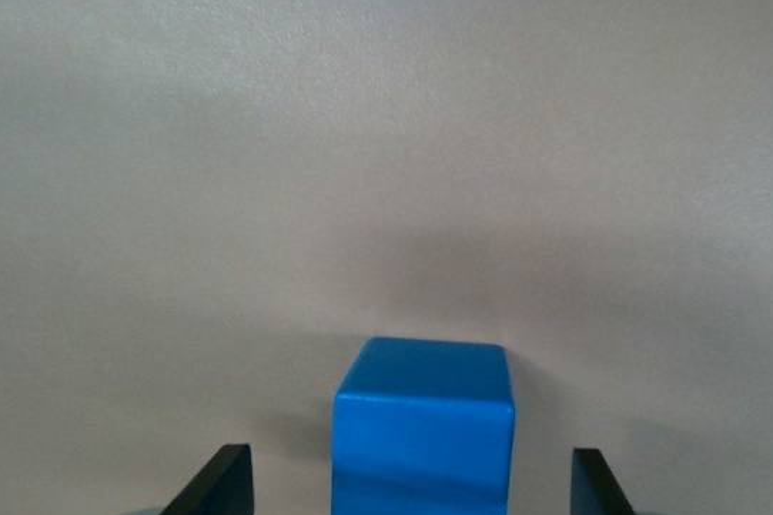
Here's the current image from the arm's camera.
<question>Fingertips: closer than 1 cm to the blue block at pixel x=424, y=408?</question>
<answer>no</answer>
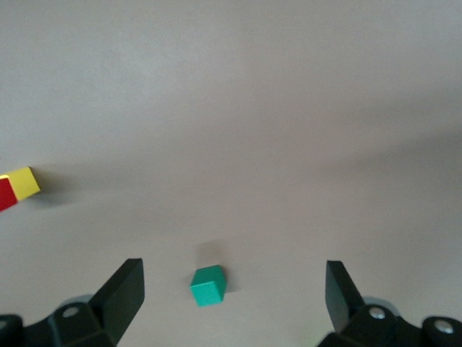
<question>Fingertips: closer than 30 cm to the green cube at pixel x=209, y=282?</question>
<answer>no</answer>
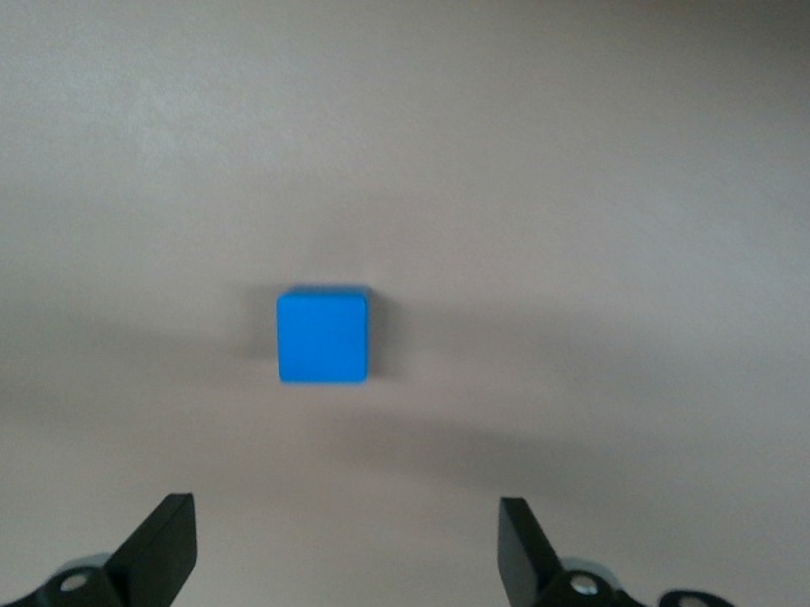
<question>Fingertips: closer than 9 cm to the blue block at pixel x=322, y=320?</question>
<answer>no</answer>
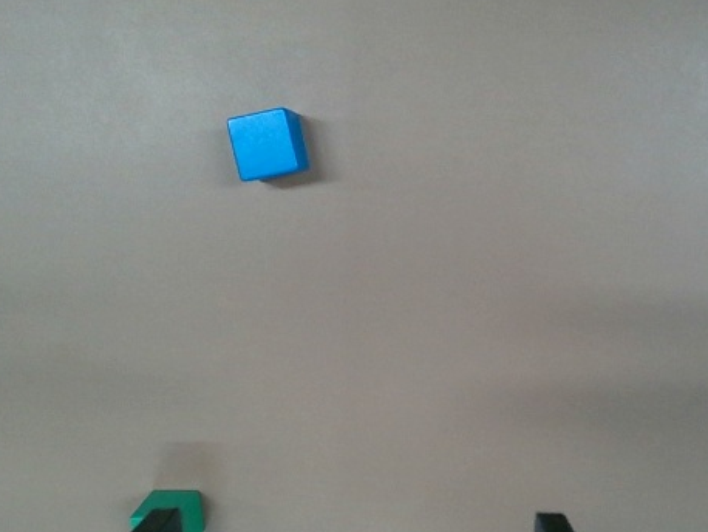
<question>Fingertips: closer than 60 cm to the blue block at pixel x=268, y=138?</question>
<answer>yes</answer>
